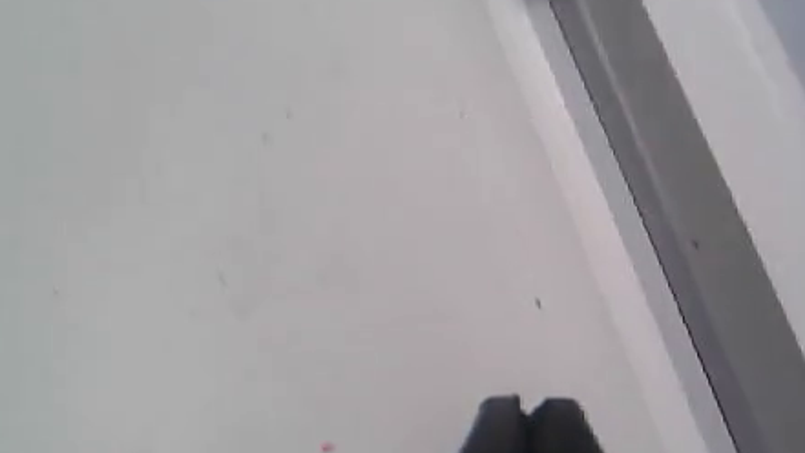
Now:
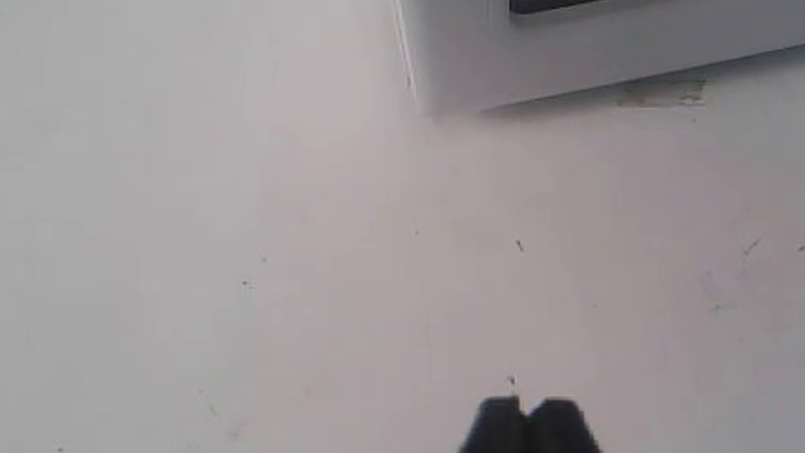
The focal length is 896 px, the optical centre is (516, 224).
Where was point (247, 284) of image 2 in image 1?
[265, 137]
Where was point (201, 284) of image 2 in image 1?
[215, 127]
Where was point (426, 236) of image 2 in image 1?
[467, 116]
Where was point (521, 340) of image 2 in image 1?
[550, 259]
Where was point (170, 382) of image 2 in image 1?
[176, 239]
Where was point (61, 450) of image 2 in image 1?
[58, 294]
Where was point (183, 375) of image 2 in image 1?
[190, 233]
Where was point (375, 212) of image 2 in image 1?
[414, 75]
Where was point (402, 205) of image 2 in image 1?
[446, 71]
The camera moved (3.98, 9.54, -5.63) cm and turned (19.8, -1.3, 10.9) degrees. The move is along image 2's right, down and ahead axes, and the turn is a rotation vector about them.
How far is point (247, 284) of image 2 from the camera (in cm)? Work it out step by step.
Same point in image 1: (265, 137)
Lens distortion: small
With the camera's turn undone = (265, 137) rotated by (-19.8, 1.3, -10.9) degrees = (296, 499)
Parallax in y = 499 − 284 = 215 px
Pixels from centre = 499 − 224 = 275 px
Depth = (focal length × move down − pixels from centre × move ahead) ÷ parallax = (896 × 9.54 − 275 × (-5.63)) ÷ 215 = (8547.84 − (-1548.25)) ÷ 215 = 10096.09 ÷ 215 = 47.0 cm
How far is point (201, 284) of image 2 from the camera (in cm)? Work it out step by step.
Same point in image 1: (215, 127)
Lens distortion: small
With the camera's turn undone = (215, 127) rotated by (-19.8, 1.3, -10.9) degrees = (245, 498)
Parallax in y = 498 − 284 = 214 px
Pixels from centre = 498 − 224 = 274 px
Depth = (focal length × move down − pixels from centre × move ahead) ÷ parallax = (896 × 9.54 − 274 × (-5.63)) ÷ 214 = (8547.84 − (-1542.62)) ÷ 214 = 10090.46 ÷ 214 = 47.2 cm
